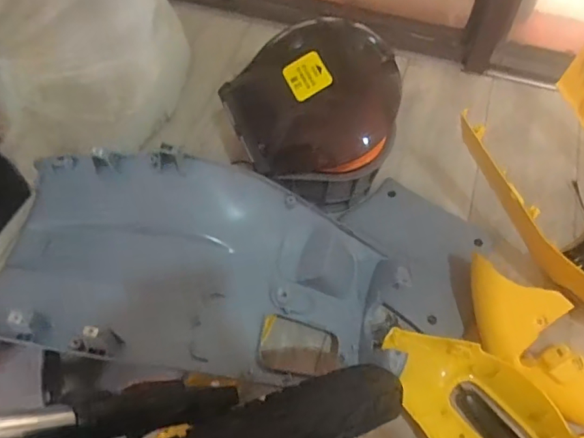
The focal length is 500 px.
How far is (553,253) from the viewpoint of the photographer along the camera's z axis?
75.1 centimetres

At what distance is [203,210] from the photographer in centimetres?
75.6

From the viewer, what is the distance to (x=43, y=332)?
684 millimetres

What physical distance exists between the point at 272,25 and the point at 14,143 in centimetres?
61.6

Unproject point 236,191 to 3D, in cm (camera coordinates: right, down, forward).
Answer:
(-8.3, -4.1, 76.5)

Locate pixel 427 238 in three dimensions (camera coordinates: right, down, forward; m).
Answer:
(0.248, 0.036, 0.903)

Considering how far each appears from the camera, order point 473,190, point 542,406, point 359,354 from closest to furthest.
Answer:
point 542,406, point 359,354, point 473,190

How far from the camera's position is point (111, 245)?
0.749 metres

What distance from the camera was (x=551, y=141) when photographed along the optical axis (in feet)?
3.353

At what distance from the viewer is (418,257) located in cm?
89.2

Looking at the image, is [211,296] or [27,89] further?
[27,89]

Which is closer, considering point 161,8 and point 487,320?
point 487,320

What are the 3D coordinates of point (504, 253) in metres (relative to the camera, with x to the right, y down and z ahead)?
(0.398, 0.065, 0.917)

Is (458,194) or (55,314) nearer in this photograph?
(55,314)

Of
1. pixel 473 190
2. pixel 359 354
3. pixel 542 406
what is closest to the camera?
pixel 542 406

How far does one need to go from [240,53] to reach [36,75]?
415 millimetres

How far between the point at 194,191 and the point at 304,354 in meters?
0.314

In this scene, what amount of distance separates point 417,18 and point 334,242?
2.246 ft

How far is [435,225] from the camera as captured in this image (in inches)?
35.88

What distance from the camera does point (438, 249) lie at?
2.928ft

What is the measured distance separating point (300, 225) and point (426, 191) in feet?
1.079

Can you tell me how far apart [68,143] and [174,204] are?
0.335m

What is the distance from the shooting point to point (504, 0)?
101.0 centimetres
